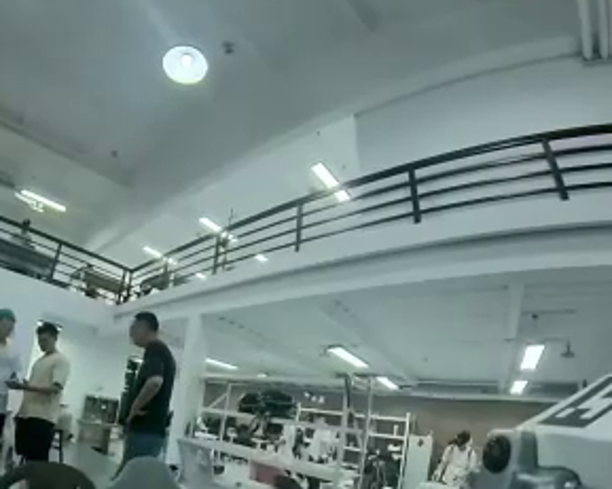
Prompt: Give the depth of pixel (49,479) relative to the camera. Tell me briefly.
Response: The distance from the camera to pixel (49,479) is 36.5 inches.

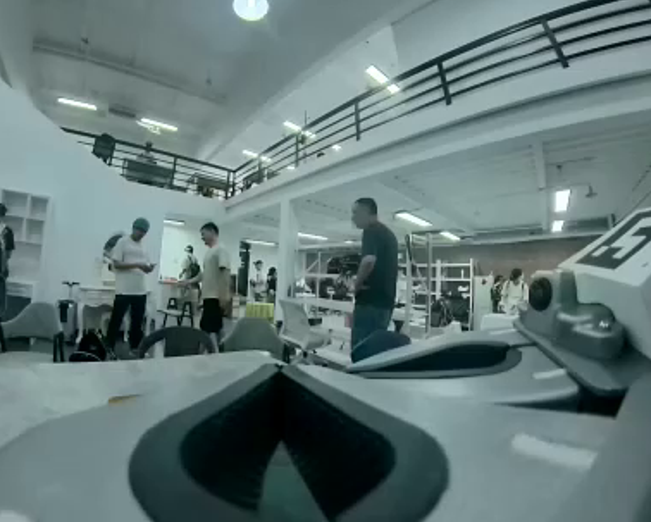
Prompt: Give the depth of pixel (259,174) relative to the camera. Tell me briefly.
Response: The distance from the camera to pixel (259,174) is 201.3 inches.

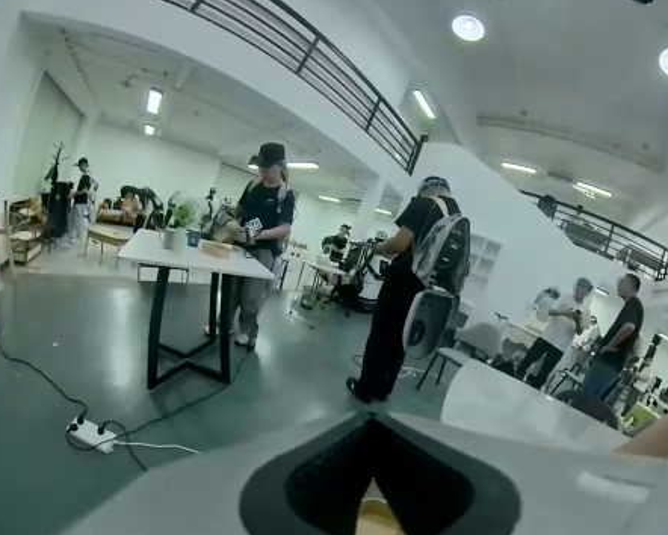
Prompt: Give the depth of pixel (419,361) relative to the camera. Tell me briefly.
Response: The distance from the camera to pixel (419,361) is 90.1 inches.

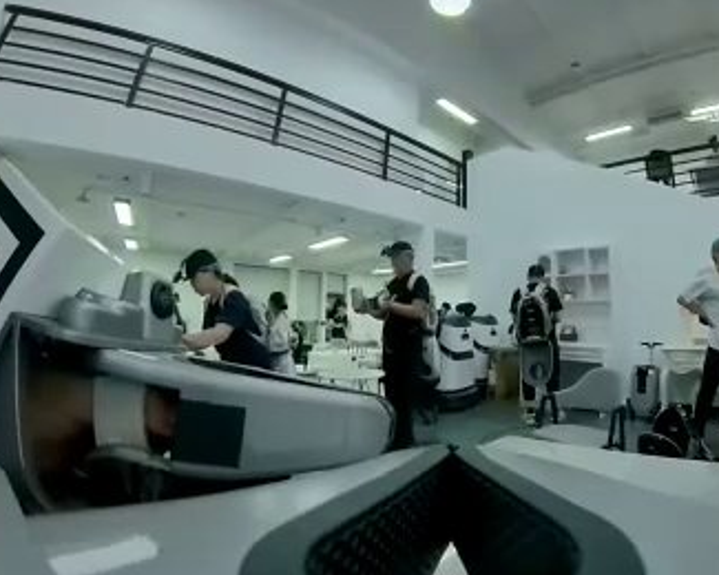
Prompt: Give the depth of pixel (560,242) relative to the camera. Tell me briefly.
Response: The distance from the camera to pixel (560,242) is 134.4 inches.

